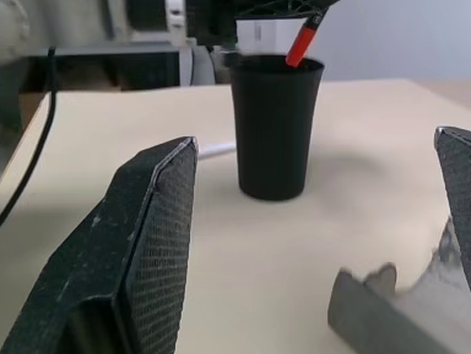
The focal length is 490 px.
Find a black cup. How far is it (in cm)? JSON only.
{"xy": [269, 172], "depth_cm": 40.9}
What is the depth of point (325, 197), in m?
0.429
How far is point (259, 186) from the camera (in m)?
0.415
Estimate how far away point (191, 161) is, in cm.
9.6
